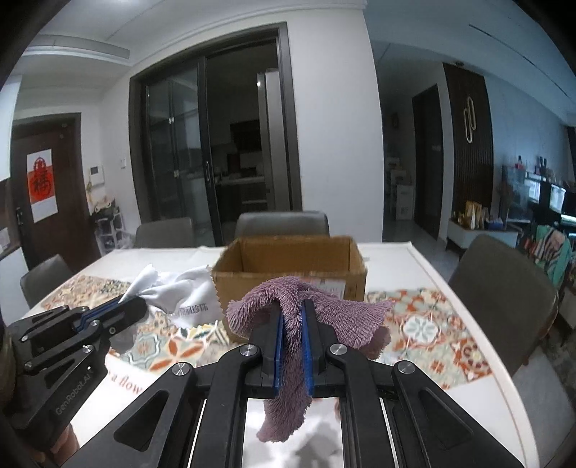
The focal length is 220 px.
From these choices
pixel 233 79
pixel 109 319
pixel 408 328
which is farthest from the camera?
pixel 233 79

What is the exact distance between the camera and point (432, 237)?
8.515 ft

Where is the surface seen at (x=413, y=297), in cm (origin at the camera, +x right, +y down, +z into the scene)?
(28.0, 11.2, 44.6)

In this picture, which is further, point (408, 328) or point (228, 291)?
point (408, 328)

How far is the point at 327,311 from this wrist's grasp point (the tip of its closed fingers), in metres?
0.02

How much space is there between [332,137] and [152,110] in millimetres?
1659

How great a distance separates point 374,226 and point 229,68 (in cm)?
215.0

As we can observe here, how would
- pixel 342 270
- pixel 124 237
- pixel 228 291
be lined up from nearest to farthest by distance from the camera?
1. pixel 228 291
2. pixel 342 270
3. pixel 124 237

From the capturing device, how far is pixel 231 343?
372 mm

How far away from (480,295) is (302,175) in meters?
1.30

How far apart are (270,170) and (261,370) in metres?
1.77

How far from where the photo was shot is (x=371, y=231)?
154.9 centimetres

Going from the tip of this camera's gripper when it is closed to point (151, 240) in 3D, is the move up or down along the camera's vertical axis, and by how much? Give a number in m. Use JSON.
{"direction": "up", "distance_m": 0.072}

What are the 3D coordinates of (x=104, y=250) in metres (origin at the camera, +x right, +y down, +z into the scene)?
(-1.979, 0.019, 1.738)

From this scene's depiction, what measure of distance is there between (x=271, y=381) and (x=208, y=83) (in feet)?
6.71

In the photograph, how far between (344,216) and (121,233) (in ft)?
6.81

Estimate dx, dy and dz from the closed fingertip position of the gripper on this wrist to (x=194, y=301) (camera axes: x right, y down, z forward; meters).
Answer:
(-0.071, 0.002, 0.016)

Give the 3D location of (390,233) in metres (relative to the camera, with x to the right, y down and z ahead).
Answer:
(1.377, -0.204, 2.859)

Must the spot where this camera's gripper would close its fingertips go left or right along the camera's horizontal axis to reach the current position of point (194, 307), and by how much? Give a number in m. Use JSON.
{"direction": "left", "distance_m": 0.070}

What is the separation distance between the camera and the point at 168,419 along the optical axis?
0.04 meters

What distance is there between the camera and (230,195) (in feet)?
11.67

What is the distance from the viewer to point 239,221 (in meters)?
0.86

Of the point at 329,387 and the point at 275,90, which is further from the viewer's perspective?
the point at 275,90

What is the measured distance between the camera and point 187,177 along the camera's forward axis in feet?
5.56

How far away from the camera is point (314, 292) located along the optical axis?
0.495 feet

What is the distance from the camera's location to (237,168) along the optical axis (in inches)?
144.45

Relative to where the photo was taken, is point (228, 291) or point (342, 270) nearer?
point (228, 291)
